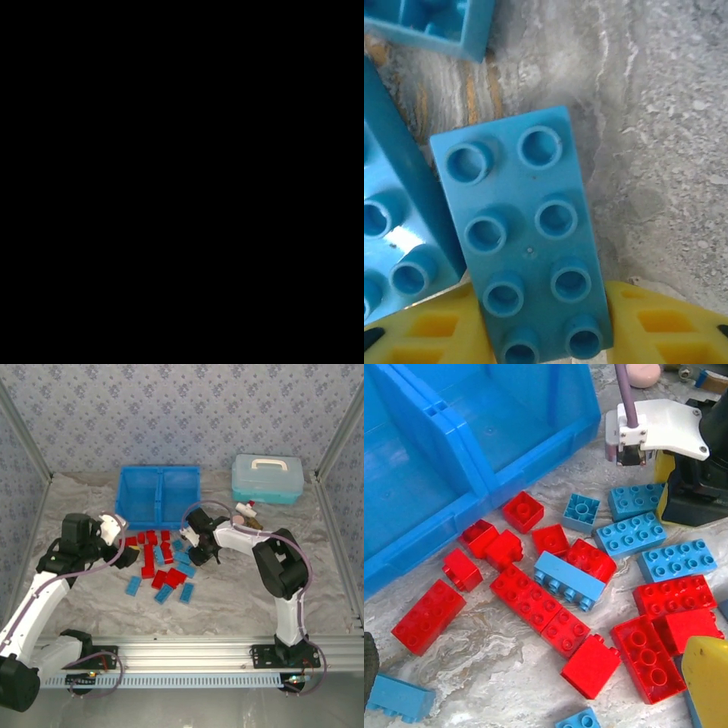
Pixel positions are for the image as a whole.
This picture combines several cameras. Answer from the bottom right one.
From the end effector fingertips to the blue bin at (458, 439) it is 0.22 meters.
